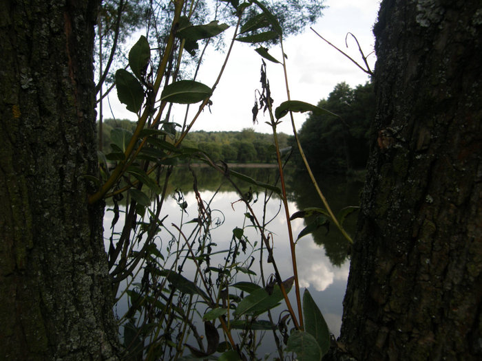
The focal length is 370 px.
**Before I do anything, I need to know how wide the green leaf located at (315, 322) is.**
1.1 inches.

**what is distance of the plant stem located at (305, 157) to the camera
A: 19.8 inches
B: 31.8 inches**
A

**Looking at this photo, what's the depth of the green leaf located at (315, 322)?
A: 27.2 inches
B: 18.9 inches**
B

